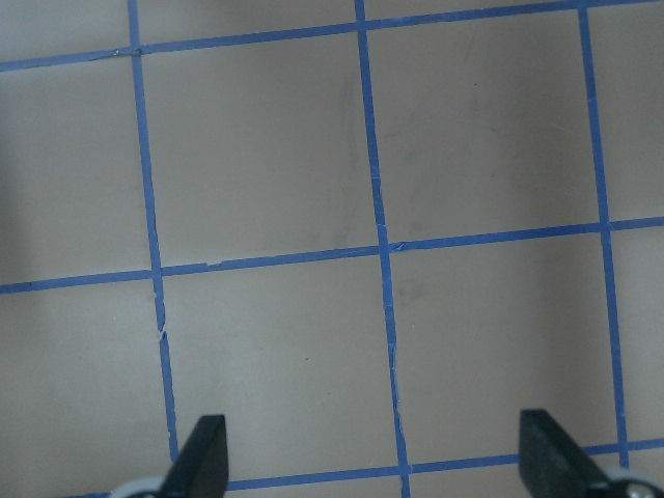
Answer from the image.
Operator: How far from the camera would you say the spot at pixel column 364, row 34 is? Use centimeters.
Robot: 50.5 centimeters
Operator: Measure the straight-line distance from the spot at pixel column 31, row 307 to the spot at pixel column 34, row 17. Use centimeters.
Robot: 30.8 centimeters
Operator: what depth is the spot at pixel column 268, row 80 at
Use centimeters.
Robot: 50.6 centimeters
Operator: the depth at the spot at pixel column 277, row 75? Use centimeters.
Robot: 50.6 centimeters
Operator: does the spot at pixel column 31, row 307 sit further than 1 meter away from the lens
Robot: no
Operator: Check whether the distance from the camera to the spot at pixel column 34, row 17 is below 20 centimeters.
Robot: no
